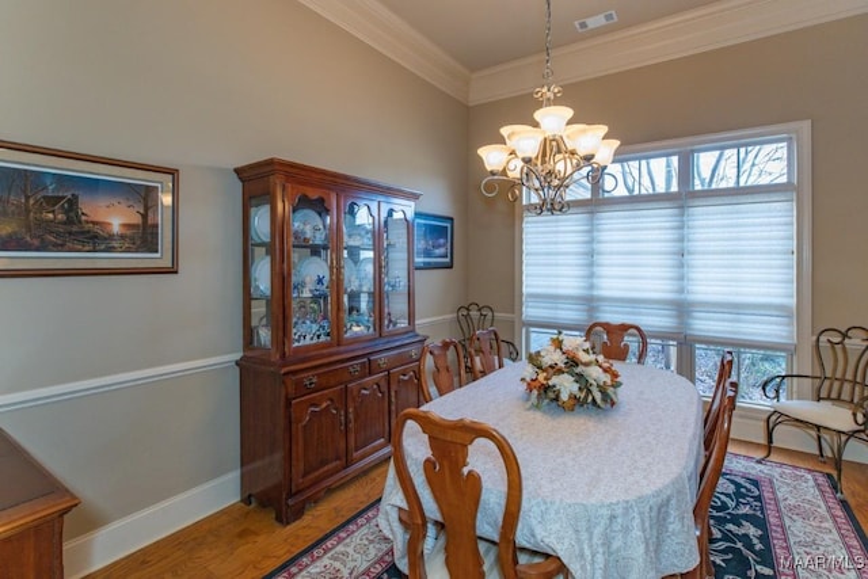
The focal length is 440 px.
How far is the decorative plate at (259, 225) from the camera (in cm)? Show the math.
Opposite edges: (262, 204), (263, 242)
Actual size ≈ 22.8 cm
Apparent size = sqrt((263 - 262)^2 + (242 - 204)^2) = 38 px
Depth = focal length * actual size / apparent size = 440 * 22.8 / 38 = 264.0 cm
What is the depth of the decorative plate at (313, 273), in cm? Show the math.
Opposite edges: (310, 256), (310, 294)
Actual size ≈ 24.0 cm
Apparent size = 294 - 256 = 38 px
Depth = focal length * actual size / apparent size = 440 * 24.0 / 38 = 277.9 cm
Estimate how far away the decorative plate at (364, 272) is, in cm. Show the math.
Opposite edges: (365, 258), (365, 291)
Actual size ≈ 24.2 cm
Apparent size = 291 - 258 = 33 px
Depth = focal length * actual size / apparent size = 440 * 24.2 / 33 = 322.7 cm
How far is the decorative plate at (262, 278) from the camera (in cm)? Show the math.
Opposite edges: (262, 255), (262, 296)
Actual size ≈ 24.6 cm
Apparent size = 296 - 255 = 41 px
Depth = focal length * actual size / apparent size = 440 * 24.6 / 41 = 264.0 cm
